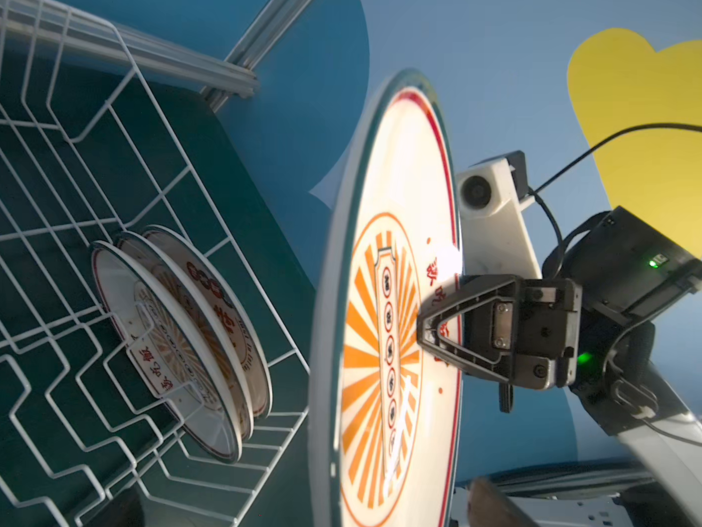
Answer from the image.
What distance is there between the surface at (673, 106) and the surface at (614, 43)?
Approx. 0.119 metres.
How much is the distance from the surface at (472, 63) to the surface at (2, 479)?
Approx. 0.751 metres.
At what distance from the camera does the surface at (2, 479) appear?
Approx. 0.190 metres.
